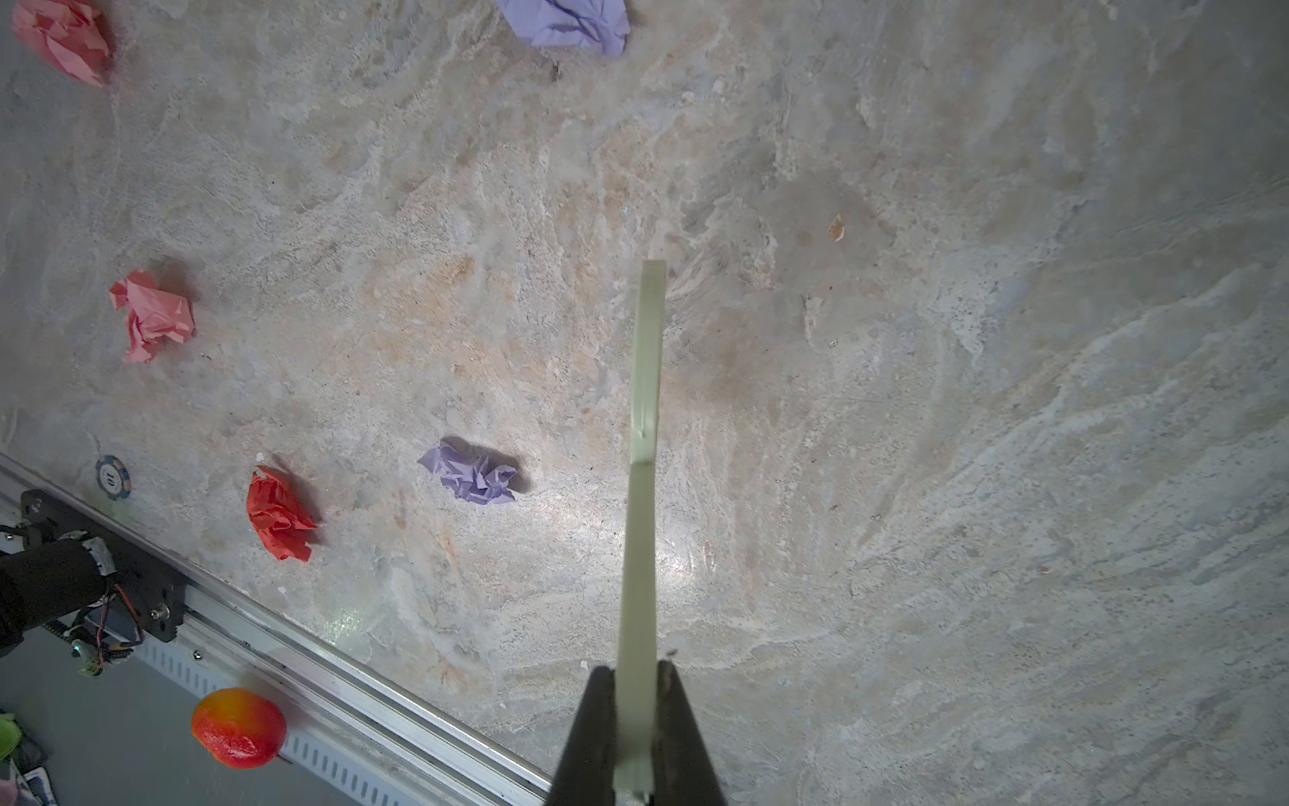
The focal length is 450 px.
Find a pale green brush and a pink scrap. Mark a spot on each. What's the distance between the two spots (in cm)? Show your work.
Pale green brush: pixel (638, 631), depth ≈ 8.8 cm
Pink scrap: pixel (158, 317), depth ≈ 34.7 cm
Offset across the image ≈ 37.8 cm
Depth offset = 34.7 - 8.8 = 25.9 cm
Total distance = √(offset across the image² + depth offset²) = √(37.8² + 25.9²) = 45.8 cm
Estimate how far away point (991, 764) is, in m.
0.27
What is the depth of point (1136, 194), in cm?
20.3
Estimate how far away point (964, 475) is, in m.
0.24
